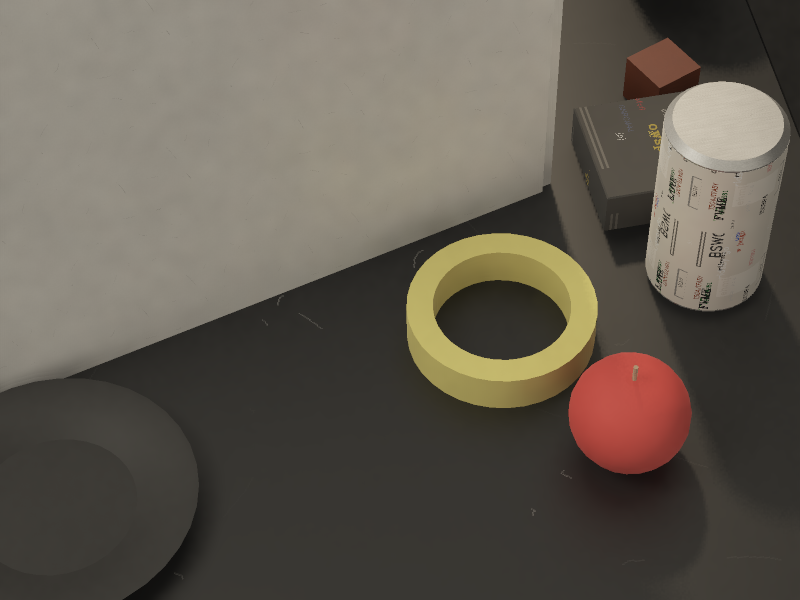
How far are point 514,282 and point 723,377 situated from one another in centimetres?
13.1

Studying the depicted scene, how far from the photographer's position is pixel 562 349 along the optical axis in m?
1.026

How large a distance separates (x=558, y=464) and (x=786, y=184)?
247mm

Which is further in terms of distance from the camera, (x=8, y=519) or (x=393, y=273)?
(x=393, y=273)

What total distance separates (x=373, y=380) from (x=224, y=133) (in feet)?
0.546

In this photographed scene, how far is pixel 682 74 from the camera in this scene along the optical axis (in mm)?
1148

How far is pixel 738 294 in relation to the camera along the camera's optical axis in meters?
1.062

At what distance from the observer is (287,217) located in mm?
1040

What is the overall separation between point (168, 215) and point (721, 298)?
0.309 m

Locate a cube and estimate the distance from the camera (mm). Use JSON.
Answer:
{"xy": [659, 71], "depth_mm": 1150}

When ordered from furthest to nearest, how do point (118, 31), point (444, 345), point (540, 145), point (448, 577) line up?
1. point (540, 145)
2. point (444, 345)
3. point (448, 577)
4. point (118, 31)

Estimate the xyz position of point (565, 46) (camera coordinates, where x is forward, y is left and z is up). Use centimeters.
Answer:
(121.1, -10.5, 16.1)

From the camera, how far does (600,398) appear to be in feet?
3.178

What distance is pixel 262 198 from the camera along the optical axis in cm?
102.0

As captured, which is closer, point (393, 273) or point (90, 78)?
point (90, 78)

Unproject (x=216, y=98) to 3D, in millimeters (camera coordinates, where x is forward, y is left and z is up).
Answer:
(950, 91, 100)

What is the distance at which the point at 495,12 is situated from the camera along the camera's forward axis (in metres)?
1.001

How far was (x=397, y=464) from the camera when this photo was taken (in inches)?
39.74
